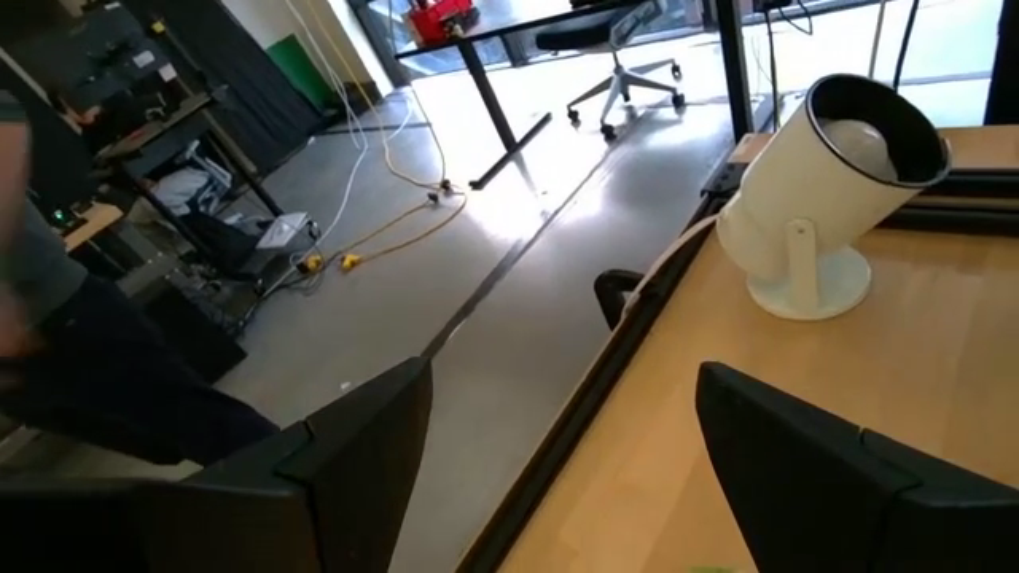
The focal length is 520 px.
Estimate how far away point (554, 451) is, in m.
0.46
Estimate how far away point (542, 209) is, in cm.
249.0
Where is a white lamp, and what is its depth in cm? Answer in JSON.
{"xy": [854, 156], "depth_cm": 37.2}
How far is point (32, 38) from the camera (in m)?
2.15
